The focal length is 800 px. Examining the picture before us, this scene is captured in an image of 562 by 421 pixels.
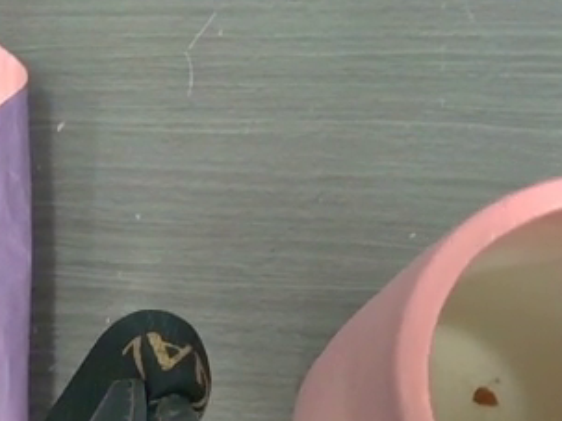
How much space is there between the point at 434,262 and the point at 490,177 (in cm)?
30.9

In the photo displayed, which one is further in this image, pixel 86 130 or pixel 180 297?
pixel 86 130

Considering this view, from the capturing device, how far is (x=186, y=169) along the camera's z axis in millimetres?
473

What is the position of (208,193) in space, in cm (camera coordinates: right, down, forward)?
(-4.3, -0.9, 46.8)

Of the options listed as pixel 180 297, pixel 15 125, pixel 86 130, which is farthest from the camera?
pixel 86 130

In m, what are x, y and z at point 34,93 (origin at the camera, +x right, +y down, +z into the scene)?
(-0.153, -0.072, 0.489)

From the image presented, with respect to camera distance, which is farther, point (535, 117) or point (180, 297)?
point (535, 117)

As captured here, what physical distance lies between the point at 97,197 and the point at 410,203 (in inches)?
7.04

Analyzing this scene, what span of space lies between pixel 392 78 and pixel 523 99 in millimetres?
73

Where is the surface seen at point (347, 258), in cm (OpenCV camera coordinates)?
(3.5, 2.8, 45.6)

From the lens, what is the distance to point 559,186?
177mm

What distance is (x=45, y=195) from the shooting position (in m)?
0.468

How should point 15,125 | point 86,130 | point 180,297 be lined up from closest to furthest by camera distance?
point 15,125
point 180,297
point 86,130

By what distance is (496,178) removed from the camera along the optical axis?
0.471 meters

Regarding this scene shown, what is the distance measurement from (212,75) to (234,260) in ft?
0.380

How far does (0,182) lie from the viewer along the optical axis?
397mm

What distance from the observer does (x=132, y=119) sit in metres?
0.483

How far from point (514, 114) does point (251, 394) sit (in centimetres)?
21.6

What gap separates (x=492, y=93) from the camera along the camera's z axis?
48.7 centimetres

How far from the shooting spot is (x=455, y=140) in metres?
0.478

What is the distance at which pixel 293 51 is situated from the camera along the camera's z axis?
0.496m

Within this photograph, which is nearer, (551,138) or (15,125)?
(15,125)

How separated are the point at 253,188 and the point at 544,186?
0.300 m
